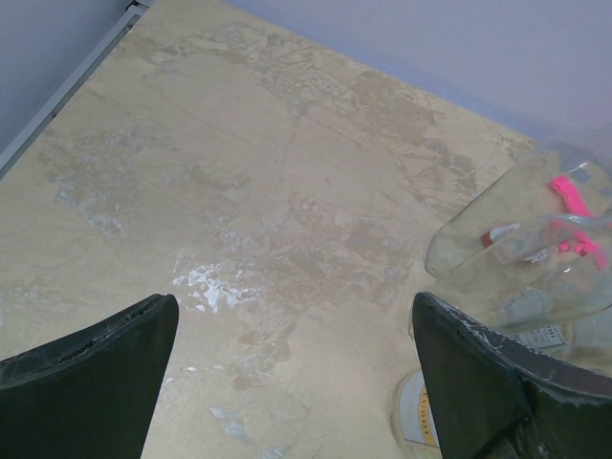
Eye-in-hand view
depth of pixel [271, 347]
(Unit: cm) 36.8 centimeters
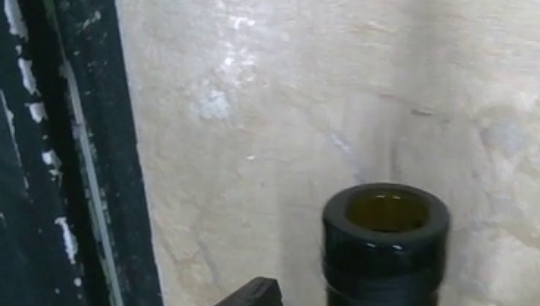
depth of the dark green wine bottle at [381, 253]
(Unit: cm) 12.8 centimeters
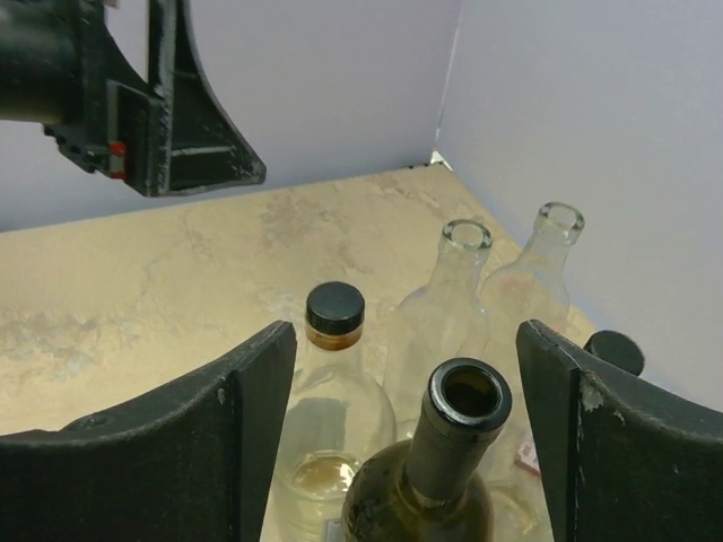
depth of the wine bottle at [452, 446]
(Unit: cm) 16.3 centimeters
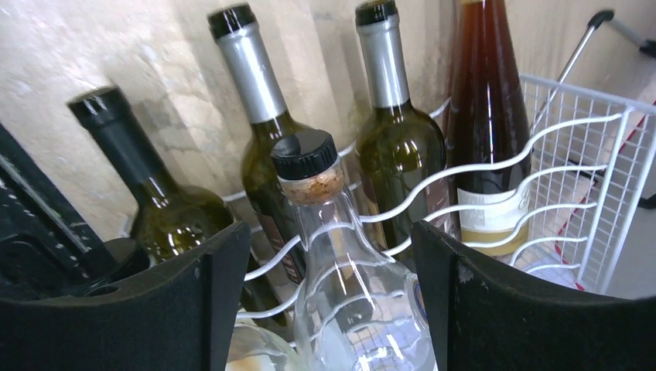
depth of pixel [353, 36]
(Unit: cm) 26.8 centimeters
